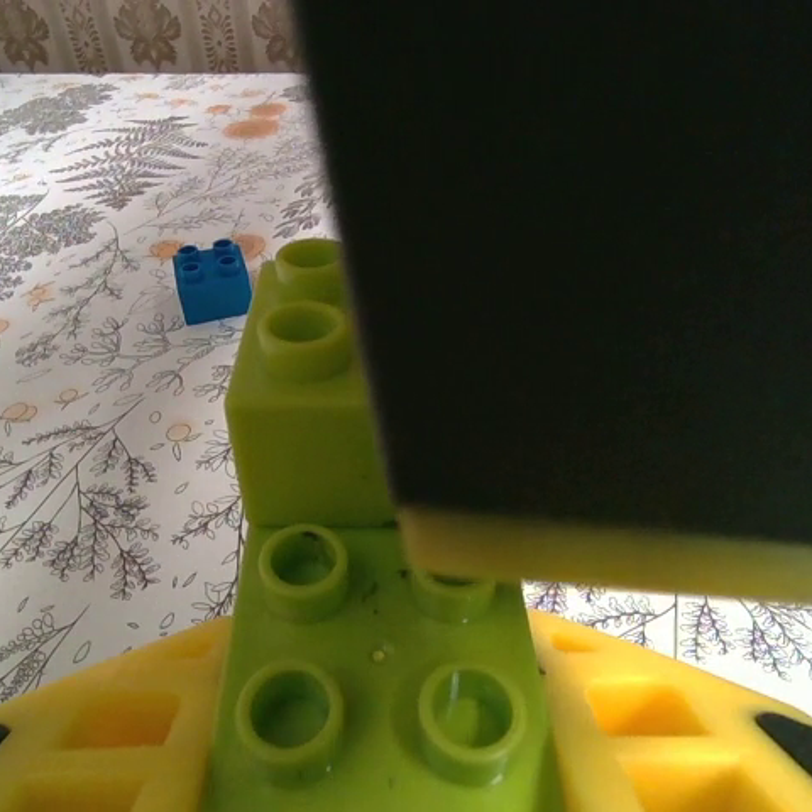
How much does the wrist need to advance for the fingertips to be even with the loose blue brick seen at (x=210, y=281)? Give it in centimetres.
approximately 21.2 cm
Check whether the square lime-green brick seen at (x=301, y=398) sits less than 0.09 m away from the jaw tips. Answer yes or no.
yes
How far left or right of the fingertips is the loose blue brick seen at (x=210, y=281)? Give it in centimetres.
7.0 cm to the left
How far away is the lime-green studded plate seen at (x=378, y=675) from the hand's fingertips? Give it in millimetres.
approximately 33 mm
